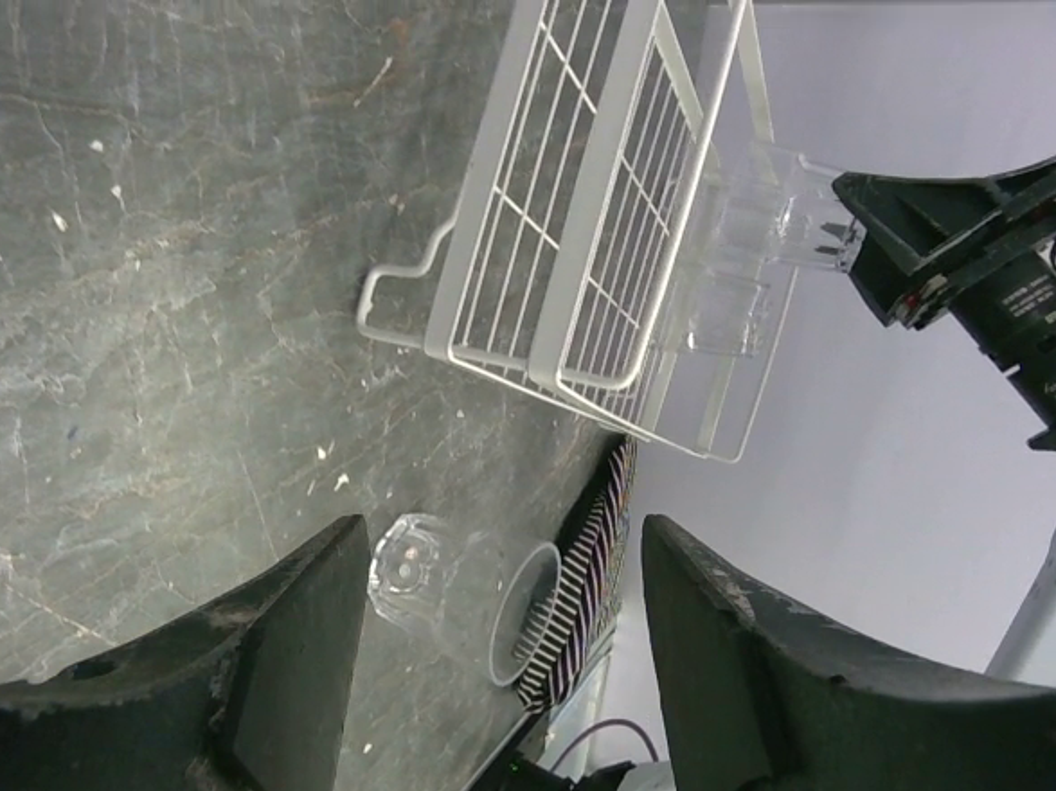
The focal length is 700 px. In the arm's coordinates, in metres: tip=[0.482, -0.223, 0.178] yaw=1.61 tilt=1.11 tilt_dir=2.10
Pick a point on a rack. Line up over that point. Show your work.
Rack: at (576, 232)
Where the gripper would land: (55, 384)
Error right in the image ≈ 0.163 m
Error up in the image ≈ 0.030 m
Image right, in the arm's axes = (cos(yaw), sin(yaw)) = (cos(1.61), sin(1.61)) = (-0.039, 0.999)
Image up, in the arm's axes = (-sin(yaw), cos(yaw)) = (-0.999, -0.039)
Move = error right * image right + error up * image up = 0.163 * (-0.039, 0.999) + 0.030 * (-0.999, -0.039) = (-0.036, 0.162) m
Goal = tip + move = (0.482, -0.223) + (-0.036, 0.162) = (0.446, -0.061) m
Distance to move = sqrt((-0.036)^2 + 0.162^2) = 0.166 m
Already lined up (within 0.02 m)? 0.166 >= 0.02, so no
